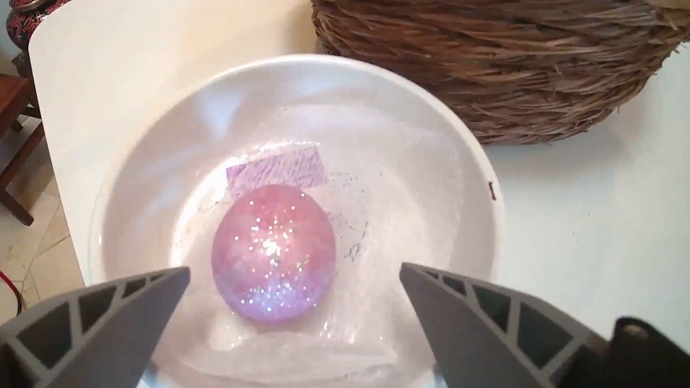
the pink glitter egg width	1.5 inches.
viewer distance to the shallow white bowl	6.4 inches.
